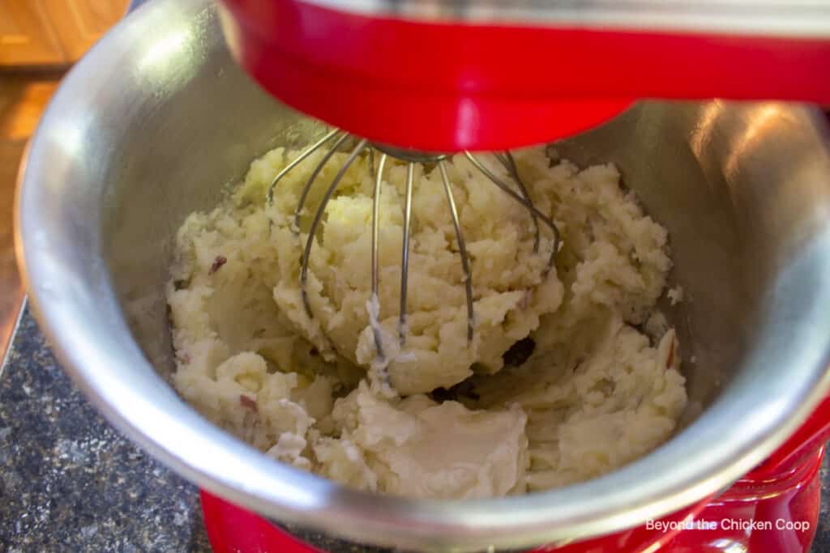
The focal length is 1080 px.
How far away does the mashed potato sit from the point where this was shot?

0.392 m

How long is the mashed potato in actual size?

0.185 m

